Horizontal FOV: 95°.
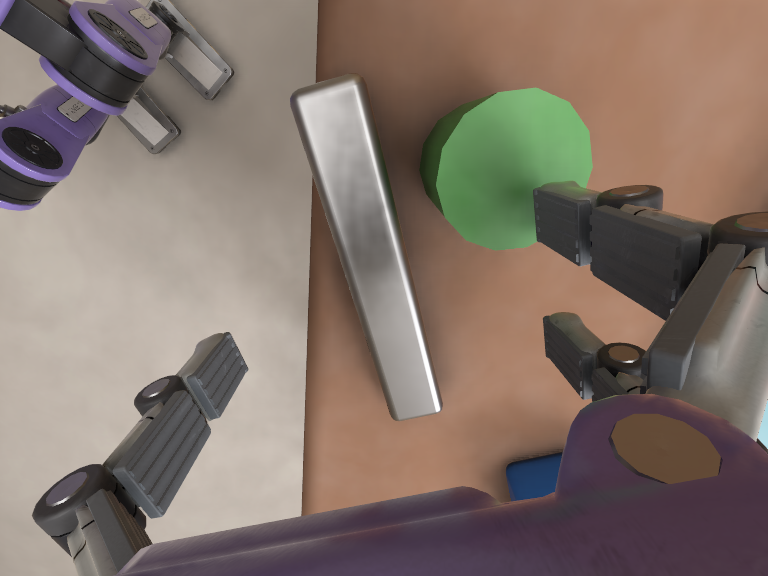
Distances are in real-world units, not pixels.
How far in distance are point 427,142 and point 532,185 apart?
0.061 meters

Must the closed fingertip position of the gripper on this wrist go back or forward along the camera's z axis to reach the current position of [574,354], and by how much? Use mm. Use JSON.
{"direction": "back", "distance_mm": 22}

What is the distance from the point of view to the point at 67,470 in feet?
4.557

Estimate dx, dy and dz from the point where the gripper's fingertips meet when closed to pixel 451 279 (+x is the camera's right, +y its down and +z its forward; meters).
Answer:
(0.042, -0.017, 0.070)

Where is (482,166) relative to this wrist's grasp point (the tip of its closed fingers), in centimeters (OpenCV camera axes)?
(3.7, -5.8, -1.3)

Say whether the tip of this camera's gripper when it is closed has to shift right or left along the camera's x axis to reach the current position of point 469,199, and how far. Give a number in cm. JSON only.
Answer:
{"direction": "right", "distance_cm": 3.4}

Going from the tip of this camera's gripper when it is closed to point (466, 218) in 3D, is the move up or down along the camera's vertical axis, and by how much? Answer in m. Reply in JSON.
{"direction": "up", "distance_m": 0.040}

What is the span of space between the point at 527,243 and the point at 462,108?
66mm

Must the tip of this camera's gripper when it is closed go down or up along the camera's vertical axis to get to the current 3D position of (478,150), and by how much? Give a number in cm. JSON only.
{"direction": "up", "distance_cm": 6.3}

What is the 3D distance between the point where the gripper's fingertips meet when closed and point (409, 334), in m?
0.059

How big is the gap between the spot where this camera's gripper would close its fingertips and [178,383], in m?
0.078

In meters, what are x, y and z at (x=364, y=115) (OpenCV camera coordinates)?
(-0.009, -0.077, 0.157)

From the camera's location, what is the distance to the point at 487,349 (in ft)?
0.781

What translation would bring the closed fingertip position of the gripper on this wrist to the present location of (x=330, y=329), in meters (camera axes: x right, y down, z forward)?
(-0.035, 0.016, 0.084)

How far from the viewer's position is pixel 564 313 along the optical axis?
144 millimetres

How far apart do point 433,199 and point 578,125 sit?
0.205ft

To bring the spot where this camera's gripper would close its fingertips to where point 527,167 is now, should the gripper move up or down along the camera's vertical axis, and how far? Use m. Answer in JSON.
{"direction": "up", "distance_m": 0.058}

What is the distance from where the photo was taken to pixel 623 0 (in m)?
0.162

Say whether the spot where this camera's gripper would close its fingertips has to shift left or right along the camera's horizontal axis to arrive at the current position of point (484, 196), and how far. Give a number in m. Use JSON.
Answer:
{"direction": "right", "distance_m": 0.039}

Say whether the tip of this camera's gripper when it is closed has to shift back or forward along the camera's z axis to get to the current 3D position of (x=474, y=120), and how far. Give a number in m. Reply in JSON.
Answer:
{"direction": "back", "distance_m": 0.020}
